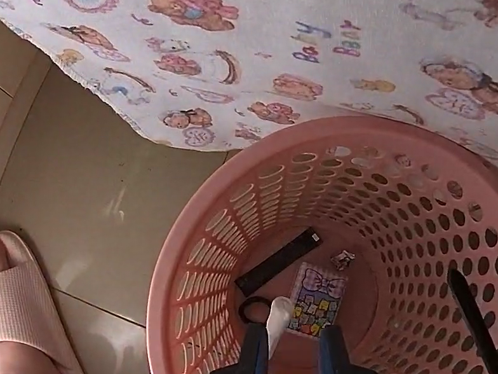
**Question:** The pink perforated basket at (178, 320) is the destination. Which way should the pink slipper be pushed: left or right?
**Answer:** right

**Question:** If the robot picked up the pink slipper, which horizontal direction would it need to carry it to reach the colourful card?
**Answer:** right

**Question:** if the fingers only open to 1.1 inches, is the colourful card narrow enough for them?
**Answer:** no

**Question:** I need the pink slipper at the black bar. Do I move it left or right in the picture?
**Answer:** right

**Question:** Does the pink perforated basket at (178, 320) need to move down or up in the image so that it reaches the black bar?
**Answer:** up

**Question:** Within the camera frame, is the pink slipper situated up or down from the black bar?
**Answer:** down

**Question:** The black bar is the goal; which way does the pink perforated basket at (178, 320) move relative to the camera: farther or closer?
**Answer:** farther

